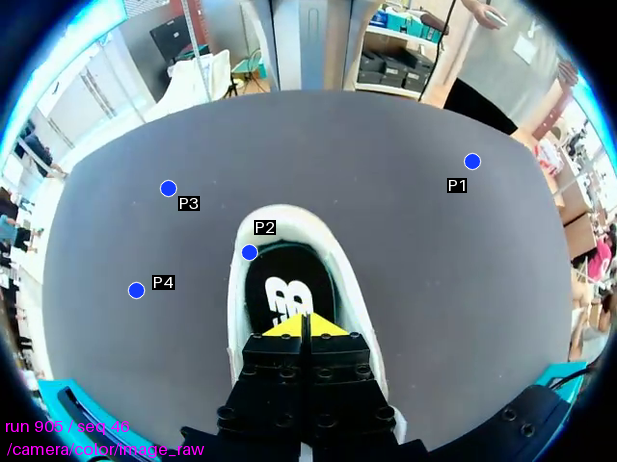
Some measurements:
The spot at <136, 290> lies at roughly 19.8 cm from the camera.
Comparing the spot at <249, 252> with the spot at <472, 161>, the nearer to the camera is the spot at <249, 252>.
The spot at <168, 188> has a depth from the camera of 25.0 cm.
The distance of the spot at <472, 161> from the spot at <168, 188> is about 52.7 cm.
